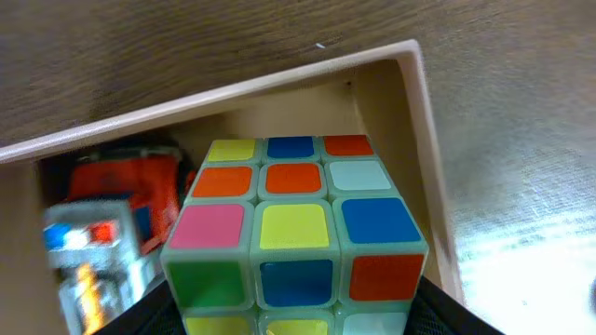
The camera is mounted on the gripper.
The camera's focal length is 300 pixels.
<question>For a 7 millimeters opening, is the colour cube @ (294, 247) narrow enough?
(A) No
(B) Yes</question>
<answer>A</answer>
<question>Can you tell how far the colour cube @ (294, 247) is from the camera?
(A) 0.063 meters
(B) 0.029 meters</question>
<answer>A</answer>
